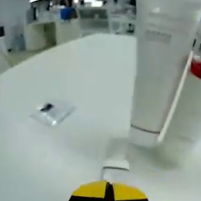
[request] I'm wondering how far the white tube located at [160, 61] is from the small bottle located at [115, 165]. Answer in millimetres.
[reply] 127
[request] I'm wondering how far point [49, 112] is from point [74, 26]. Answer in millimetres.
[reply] 2343
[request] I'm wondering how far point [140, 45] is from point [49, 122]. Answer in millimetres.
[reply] 178
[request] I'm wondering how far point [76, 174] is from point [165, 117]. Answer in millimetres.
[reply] 119
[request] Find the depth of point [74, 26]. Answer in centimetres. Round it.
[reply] 219
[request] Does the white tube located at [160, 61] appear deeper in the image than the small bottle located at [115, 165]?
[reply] no
